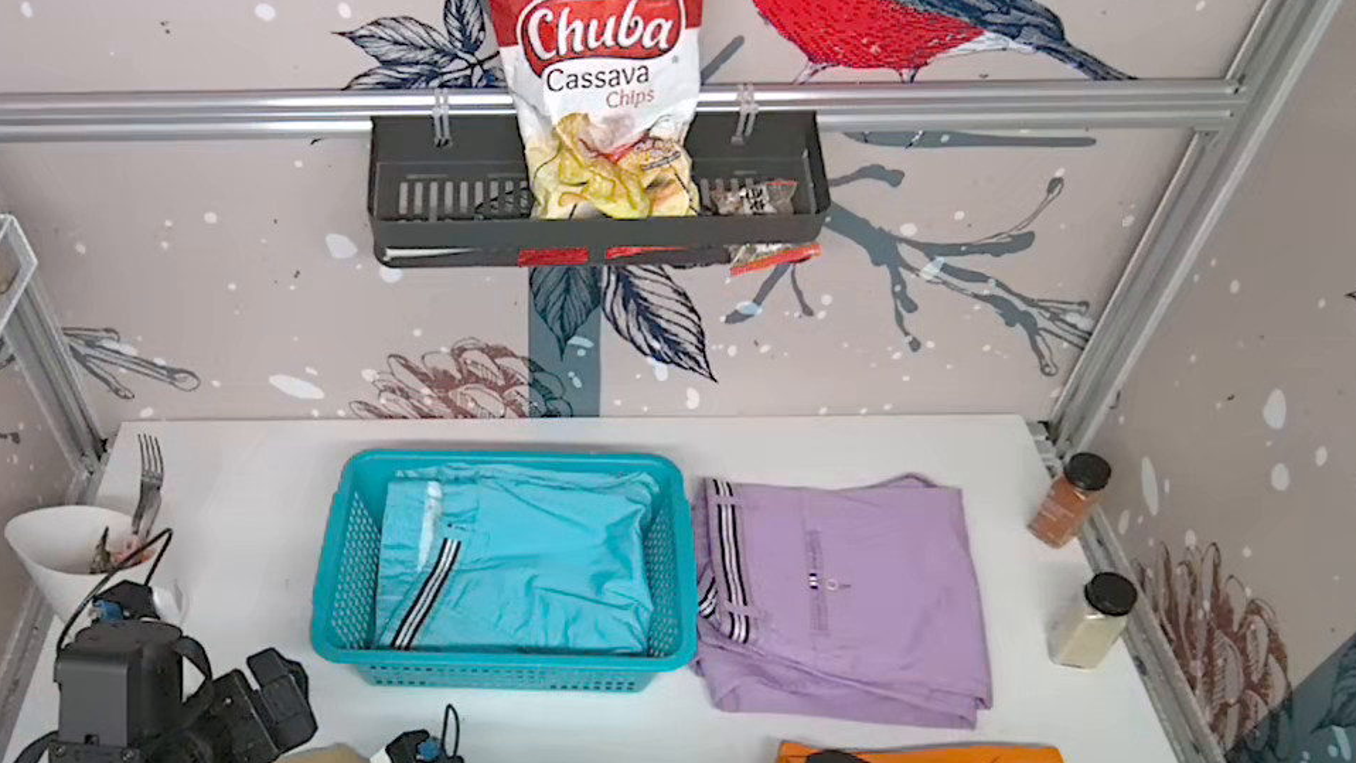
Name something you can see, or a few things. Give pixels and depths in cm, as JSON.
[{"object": "red cassava chips bag", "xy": [598, 30], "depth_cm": 81.5}]
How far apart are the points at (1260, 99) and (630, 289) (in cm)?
60.1
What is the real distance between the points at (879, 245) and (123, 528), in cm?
85.0
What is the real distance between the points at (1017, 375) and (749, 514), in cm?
39.5
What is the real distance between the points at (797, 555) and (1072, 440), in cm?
43.6
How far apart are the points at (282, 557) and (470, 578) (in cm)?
21.5
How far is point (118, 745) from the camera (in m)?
0.541
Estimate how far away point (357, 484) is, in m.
1.075
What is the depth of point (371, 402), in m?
1.262
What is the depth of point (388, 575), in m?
1.058
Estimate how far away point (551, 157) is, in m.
0.892
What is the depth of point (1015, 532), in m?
1.132
